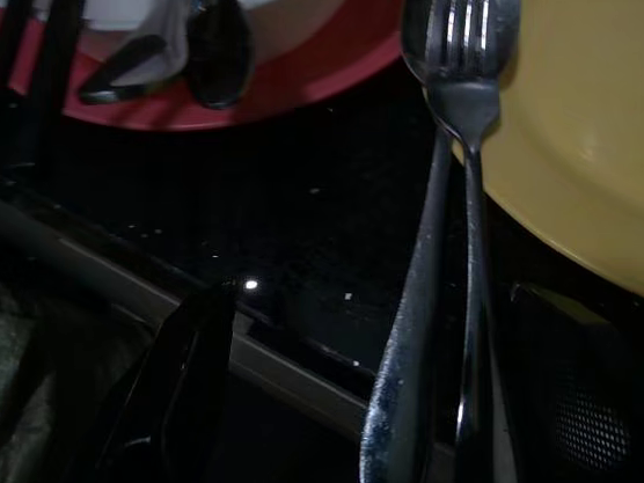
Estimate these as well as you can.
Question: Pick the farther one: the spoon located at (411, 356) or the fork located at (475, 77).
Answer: the fork

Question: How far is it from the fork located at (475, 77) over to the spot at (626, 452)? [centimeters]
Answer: roughly 10.7 centimeters

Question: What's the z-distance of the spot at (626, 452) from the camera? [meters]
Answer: roughly 0.064 meters

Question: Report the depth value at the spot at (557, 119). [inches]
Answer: roughly 5.9 inches

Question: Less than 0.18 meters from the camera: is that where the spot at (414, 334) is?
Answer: yep

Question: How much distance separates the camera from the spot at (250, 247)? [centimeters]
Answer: roughly 15.5 centimeters

